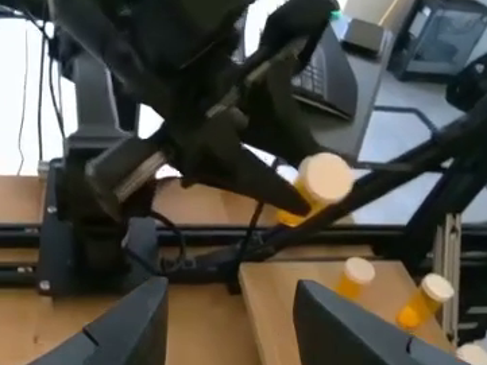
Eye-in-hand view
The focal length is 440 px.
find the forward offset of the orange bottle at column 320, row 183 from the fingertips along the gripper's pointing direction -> roughly 13.8 centimeters
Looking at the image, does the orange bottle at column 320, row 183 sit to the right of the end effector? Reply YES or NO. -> YES
